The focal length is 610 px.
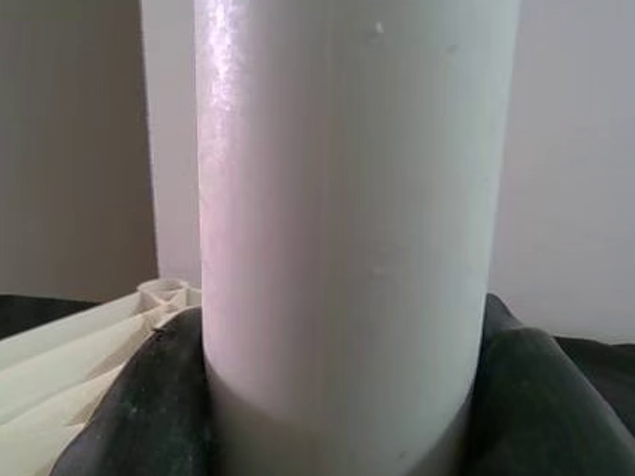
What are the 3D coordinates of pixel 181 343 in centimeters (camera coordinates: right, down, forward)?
(-1.7, 1.3, 7.4)

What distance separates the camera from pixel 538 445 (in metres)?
0.06

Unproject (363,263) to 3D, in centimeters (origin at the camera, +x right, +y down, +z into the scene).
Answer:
(0.5, 0.3, 6.2)

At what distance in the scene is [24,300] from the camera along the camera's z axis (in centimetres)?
71.1

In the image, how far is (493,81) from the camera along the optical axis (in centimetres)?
6.6

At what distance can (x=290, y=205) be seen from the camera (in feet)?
0.20

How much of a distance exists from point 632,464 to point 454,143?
0.04 m

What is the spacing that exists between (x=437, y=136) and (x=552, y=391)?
0.03 metres

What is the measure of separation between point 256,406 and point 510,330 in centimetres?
3.2

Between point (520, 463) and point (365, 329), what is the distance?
21 millimetres

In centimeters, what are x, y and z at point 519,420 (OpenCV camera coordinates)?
(2.1, 1.9, 6.5)

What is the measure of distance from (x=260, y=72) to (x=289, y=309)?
2.5cm

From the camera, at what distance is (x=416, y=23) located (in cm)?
6.0

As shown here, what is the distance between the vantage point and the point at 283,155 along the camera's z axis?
0.205 feet

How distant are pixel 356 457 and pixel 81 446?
1.14 inches

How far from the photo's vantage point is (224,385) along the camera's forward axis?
2.75 inches

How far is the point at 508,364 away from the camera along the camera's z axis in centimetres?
7.1

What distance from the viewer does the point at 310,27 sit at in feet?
0.20
